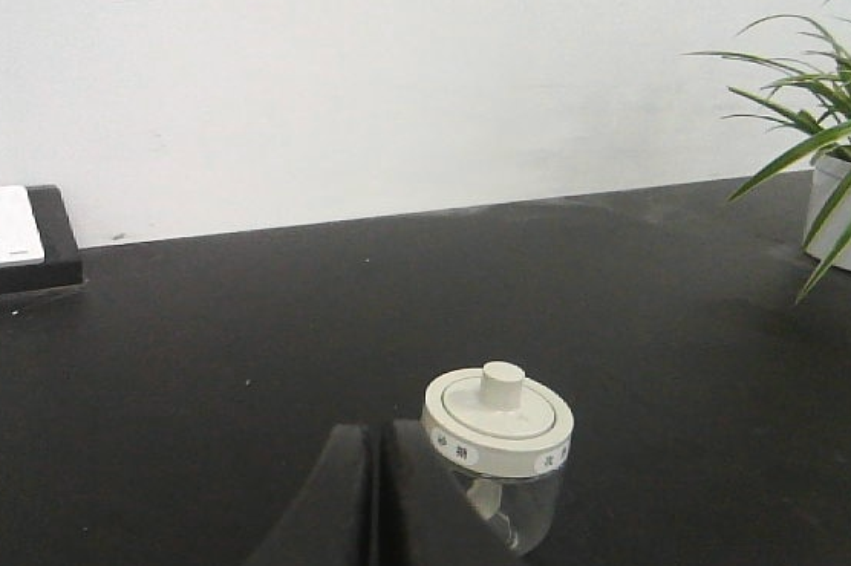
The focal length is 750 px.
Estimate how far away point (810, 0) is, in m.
1.293
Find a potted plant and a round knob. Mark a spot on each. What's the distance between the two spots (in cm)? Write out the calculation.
Potted plant: pixel (841, 126), depth ≈ 80.2 cm
Round knob: pixel (501, 390), depth ≈ 38.6 cm
Offset in the image plane ≈ 48.3 cm
Depth offset = 80.2 - 38.6 = 41.6 cm
Total distance = sqrt(offset in the image plane^2 + depth offset^2) = sqrt(48.3^2 + 41.6^2) = 63.7 cm
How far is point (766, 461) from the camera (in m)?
0.529
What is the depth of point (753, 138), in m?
1.361
